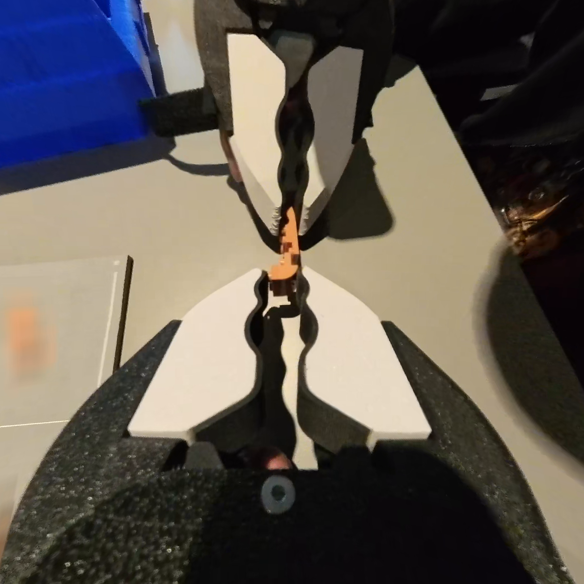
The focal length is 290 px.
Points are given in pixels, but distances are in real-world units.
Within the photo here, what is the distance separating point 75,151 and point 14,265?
0.10 m

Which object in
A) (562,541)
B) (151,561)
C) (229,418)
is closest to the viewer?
(151,561)

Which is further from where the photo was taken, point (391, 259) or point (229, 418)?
point (391, 259)

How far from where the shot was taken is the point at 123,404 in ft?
0.22

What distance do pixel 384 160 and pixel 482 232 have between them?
0.08 metres

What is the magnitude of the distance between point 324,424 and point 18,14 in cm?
23.5

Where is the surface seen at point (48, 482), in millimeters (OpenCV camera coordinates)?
(-45, 35, 52)

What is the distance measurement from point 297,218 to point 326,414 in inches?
4.93

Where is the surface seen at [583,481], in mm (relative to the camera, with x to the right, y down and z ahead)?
(132, 86, 136)

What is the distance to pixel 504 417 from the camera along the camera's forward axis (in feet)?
0.48

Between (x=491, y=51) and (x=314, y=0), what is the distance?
10.97 inches

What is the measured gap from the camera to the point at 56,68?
168 mm

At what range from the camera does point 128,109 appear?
0.20 metres

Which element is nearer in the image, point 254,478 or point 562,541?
point 254,478

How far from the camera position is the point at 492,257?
186 mm

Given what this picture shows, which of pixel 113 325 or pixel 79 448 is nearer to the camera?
pixel 79 448

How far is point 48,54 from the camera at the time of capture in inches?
6.34

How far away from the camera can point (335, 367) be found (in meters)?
0.08

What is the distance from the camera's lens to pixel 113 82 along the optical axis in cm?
18.4

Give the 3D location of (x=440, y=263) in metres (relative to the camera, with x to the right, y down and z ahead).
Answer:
(0.091, -0.017, 0.183)

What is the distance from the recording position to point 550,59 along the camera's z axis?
0.23 metres

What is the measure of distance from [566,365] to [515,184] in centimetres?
11.7

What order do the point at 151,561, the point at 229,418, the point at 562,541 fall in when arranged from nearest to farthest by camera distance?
the point at 151,561 < the point at 229,418 < the point at 562,541
